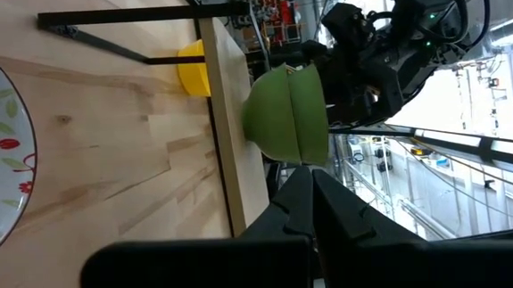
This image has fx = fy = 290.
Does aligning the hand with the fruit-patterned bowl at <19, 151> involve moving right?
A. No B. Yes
A.
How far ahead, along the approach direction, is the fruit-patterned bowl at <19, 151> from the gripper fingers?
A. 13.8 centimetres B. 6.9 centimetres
B.
